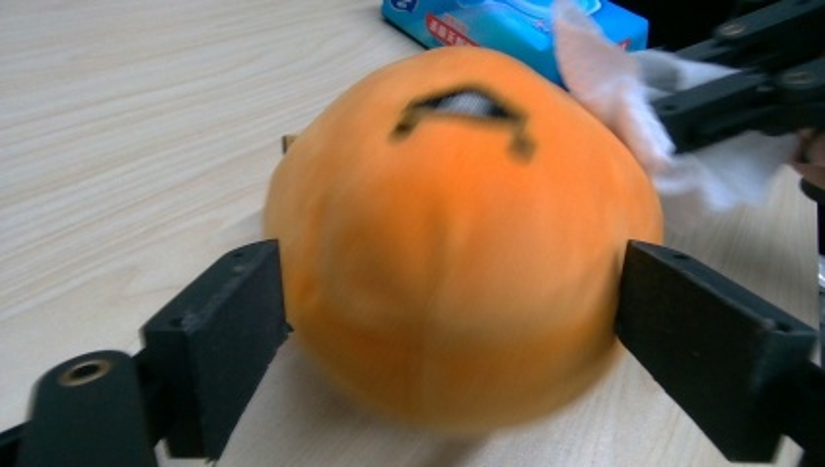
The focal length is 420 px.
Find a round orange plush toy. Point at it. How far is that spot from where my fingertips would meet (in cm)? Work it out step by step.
Where the fingertips would meet: at (450, 258), depth ≈ 11.2 cm
Round orange plush toy: at (462, 199), depth ≈ 9.3 cm
Forward = object depth − fingertip depth = 9.3 − 11.2 = -1.9 cm
Right of the fingertips ≈ 0.1 cm
Down from the fingertips ≈ -1.4 cm
Distance = √(forward² + right² + down²) = √((-1.9)² + 0.1² + (-1.4)²) = 2.4 cm
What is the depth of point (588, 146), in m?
0.093
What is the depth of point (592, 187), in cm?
9.0
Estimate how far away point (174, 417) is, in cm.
6.3
